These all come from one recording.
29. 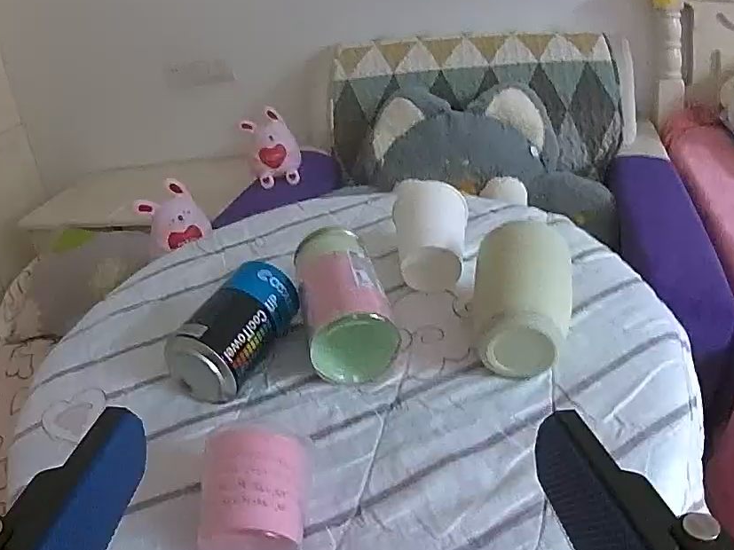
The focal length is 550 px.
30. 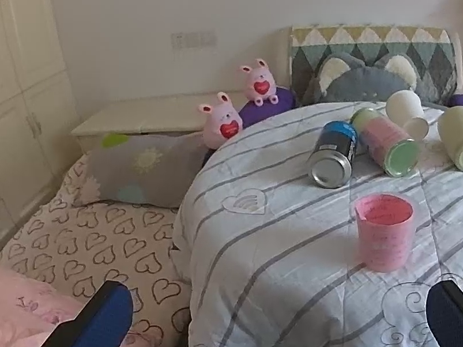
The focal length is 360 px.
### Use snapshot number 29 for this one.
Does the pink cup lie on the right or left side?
Left.

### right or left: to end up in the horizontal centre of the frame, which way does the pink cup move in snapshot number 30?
Left.

